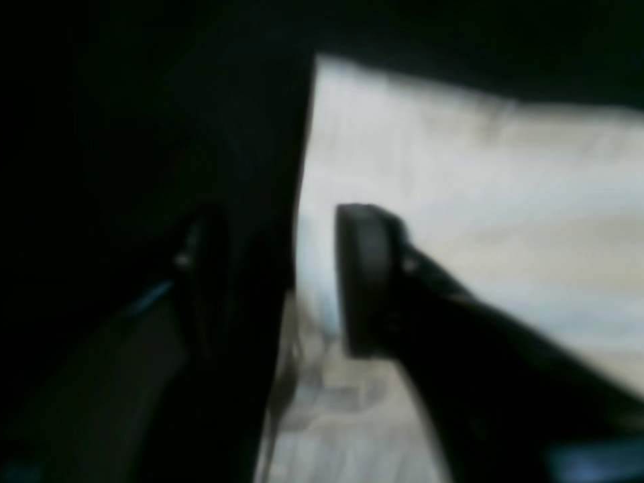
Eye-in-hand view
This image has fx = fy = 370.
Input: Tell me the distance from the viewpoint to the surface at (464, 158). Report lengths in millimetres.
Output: about 150 mm
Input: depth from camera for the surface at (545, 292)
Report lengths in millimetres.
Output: about 151 mm
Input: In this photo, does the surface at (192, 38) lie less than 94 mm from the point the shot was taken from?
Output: no
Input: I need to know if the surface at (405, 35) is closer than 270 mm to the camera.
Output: yes
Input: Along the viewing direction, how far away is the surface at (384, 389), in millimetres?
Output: about 154 mm
